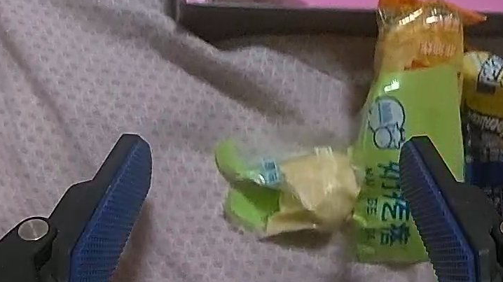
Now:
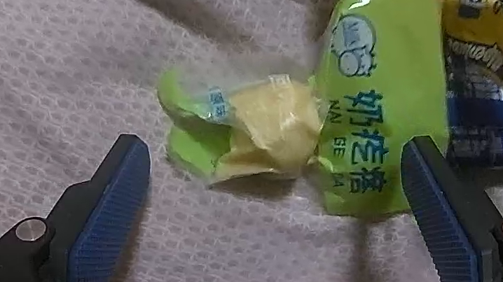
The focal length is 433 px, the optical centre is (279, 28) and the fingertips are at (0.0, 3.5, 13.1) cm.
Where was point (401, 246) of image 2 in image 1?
out of view
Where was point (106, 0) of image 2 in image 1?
[171, 77]
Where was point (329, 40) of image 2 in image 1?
[366, 117]
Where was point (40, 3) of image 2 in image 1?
[111, 79]
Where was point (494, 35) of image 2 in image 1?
out of view
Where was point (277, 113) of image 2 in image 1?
[321, 179]
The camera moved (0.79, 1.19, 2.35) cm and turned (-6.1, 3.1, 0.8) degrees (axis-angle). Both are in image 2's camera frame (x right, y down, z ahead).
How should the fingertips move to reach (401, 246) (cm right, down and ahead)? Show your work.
In image 1: out of view, so can't triangulate
Depth by eye ≈ 14.1 cm
Right of the camera ≈ 4.5 cm
Down from the camera ≈ 8.1 cm
From the fingertips = (right, down, depth) − fingertips = (4.5, 8.1, 14.1) − (0.0, 3.5, 13.1) = (4.5, 4.6, 1.0) cm
Would the fingertips close on that exact spot? no
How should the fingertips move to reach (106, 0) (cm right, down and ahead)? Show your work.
In image 1: (171, 77)
Lens distortion: too large to triangulate
Depth by eye ≈ 13.5 cm
Right of the camera ≈ -5.7 cm
Down from the camera ≈ -0.9 cm
From the fingertips = (right, down, depth) − fingertips = (-5.7, -0.9, 13.5) − (0.0, 3.5, 13.1) = (-5.7, -4.4, 0.4) cm
Would the fingertips close on that exact spot? no
